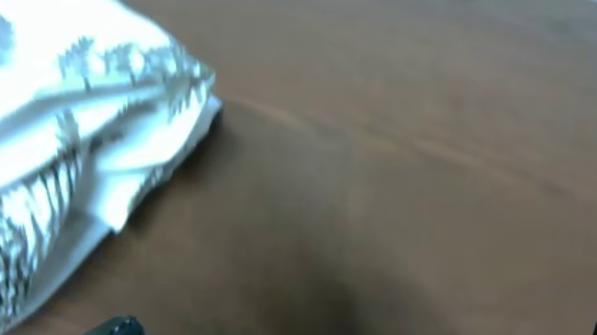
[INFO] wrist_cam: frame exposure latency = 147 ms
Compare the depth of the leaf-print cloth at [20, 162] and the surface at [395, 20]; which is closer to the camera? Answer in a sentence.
Between the leaf-print cloth at [20, 162] and the surface at [395, 20], the one that comes first in depth is the leaf-print cloth at [20, 162].
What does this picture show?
A crumpled white cloth with a dark grey leafy pattern lies at the left of a plain brown surface, seen in a slightly blurry close-up.
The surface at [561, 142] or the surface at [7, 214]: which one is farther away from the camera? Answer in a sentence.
Comparing the surface at [561, 142] with the surface at [7, 214], the object at greater depth is the surface at [561, 142].
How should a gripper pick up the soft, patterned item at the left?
Pinch a raised fold gently, then lift.
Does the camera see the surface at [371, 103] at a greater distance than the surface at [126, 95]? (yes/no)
yes
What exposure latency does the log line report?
The log line reports an exposure latency of 147 ms.
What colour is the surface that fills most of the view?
Brown.
